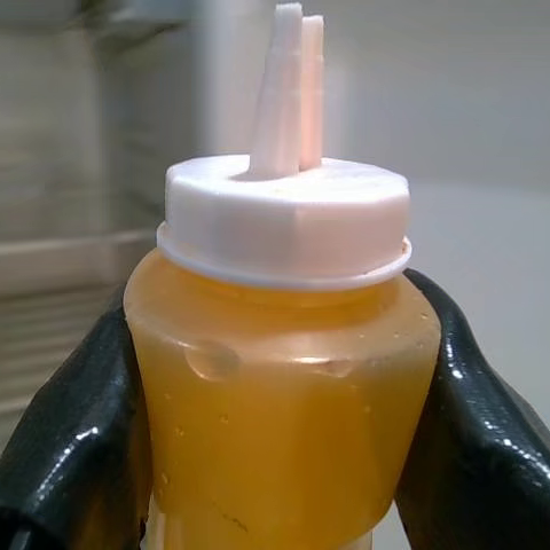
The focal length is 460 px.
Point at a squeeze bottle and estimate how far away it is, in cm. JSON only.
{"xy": [282, 329], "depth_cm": 5.8}
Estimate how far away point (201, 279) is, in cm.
6.4
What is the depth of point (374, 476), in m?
0.065
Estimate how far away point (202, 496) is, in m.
0.066
